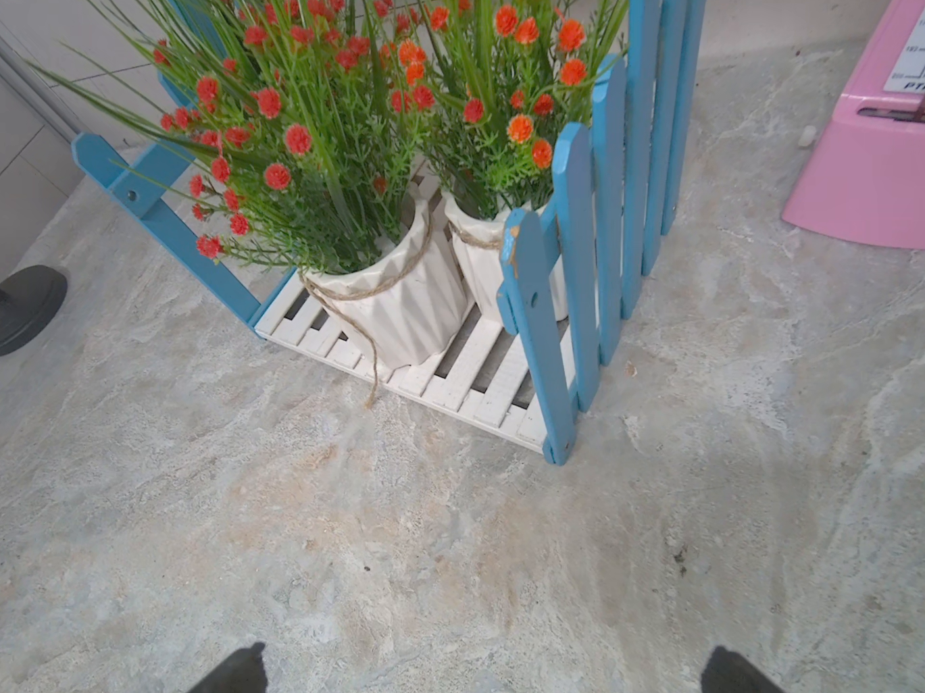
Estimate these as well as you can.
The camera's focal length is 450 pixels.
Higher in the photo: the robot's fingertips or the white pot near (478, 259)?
In the photo, the white pot near (478, 259) appears higher than the robot's fingertips.
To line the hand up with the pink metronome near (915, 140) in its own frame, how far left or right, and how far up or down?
Go 232mm right and 98mm up.
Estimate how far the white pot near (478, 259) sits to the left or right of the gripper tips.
I'd say 7mm left.
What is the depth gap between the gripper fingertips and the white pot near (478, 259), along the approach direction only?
I'd say 215mm.
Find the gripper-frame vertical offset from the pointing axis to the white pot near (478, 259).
Move 40mm up.
